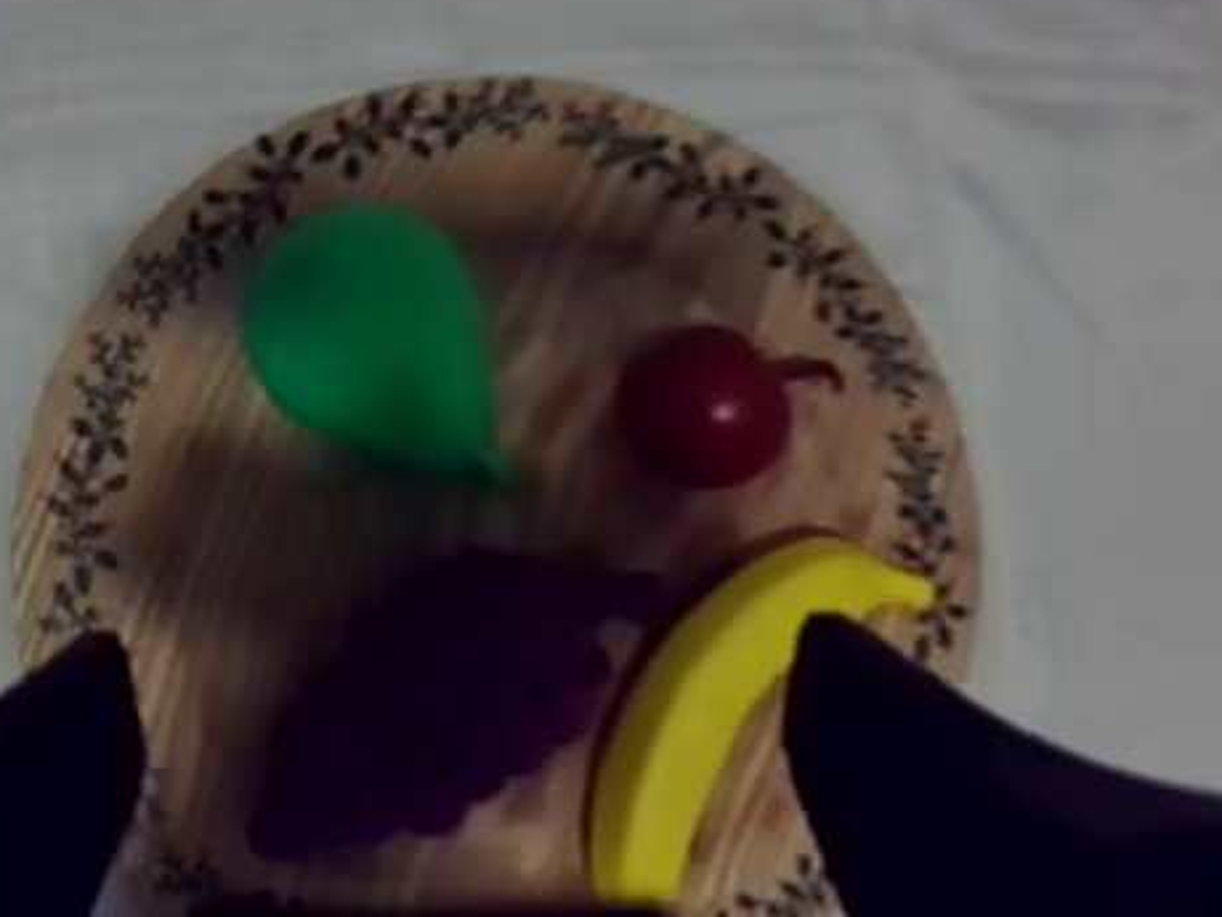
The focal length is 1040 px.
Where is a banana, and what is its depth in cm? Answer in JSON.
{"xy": [715, 716], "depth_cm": 27.7}
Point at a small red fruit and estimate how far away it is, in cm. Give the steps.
Position in the image: (707, 407)
Opposite edges: (656, 340), (779, 453)
Span in the image = sqrt((779 - 656)^2 + (453 - 340)^2) = 167 px
Physical span: about 4.7 cm
Distance from the camera = focal length * physical span / span in the image = 1040 * 4.7 / 167 = 29.3 cm
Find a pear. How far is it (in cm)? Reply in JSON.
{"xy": [370, 338], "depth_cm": 25.4}
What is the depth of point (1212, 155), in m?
0.368
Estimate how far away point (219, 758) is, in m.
0.283
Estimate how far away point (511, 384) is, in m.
0.311
